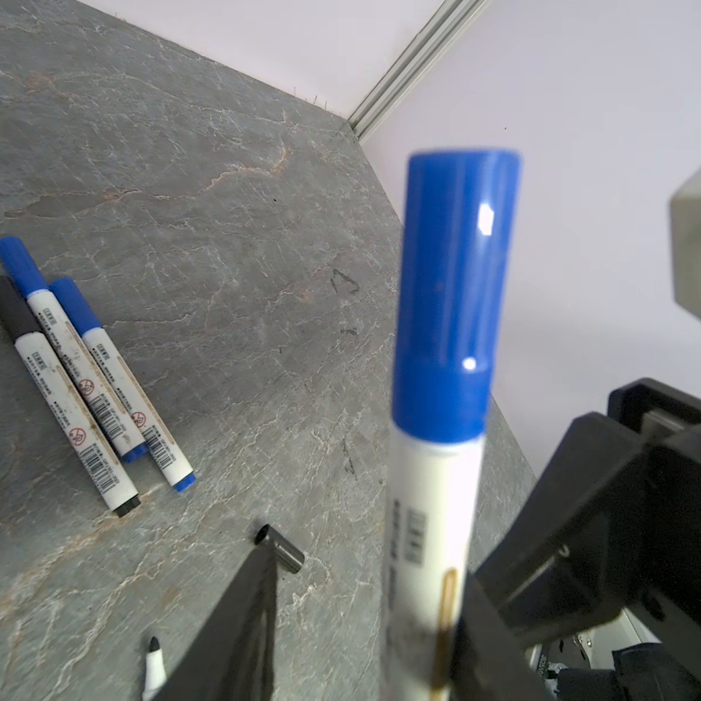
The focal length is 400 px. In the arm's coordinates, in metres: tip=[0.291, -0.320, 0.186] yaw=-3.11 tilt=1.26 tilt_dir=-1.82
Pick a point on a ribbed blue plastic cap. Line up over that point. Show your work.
Ribbed blue plastic cap: at (12, 252)
Spot straight below the gripper: (110, 637)
Offset right in the picture ≈ -0.115 m
Offset up in the picture ≈ 0.160 m
Picture right, in the arm's axes = (cos(yaw), sin(yaw)) = (cos(-3.11), sin(-3.11)) = (-1.000, -0.032)
Picture up, in the arm's axes = (-sin(yaw), cos(yaw)) = (0.032, -1.000)
Move = offset right · picture right + offset up · picture up = -0.115 · (-1.000, -0.032) + 0.160 · (0.032, -1.000) = (0.120, -0.156) m
New position = tip + move = (0.291, -0.320) + (0.120, -0.156) = (0.411, -0.476) m
Distance to move = √(0.120² + (-0.156)²) = 0.197 m
Lined up to begin with (within 0.02 m)? 0.197 ≥ 0.02, so no
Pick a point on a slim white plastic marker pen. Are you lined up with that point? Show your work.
Slim white plastic marker pen: at (460, 183)
Spot straight below the gripper: (110, 637)
Offset right in the picture ≈ -0.044 m (measured parallel to the ground, though from here the point appears right of the landing spot)
Offset up in the picture ≈ 0.020 m
Picture right, in the arm's axes = (cos(yaw), sin(yaw)) = (cos(-3.11), sin(-3.11)) = (-1.000, -0.032)
Picture up, in the arm's axes = (-sin(yaw), cos(yaw)) = (0.032, -1.000)
Move = offset right · picture right + offset up · picture up = -0.044 · (-1.000, -0.032) + 0.020 · (0.032, -1.000) = (0.045, -0.019) m
New position = tip + move = (0.291, -0.320) + (0.045, -0.019) = (0.336, -0.339) m
Distance to move = √(0.045² + (-0.019)²) = 0.049 m
Lined up (within 0.02 m)? 0.049 ≥ 0.02, so no
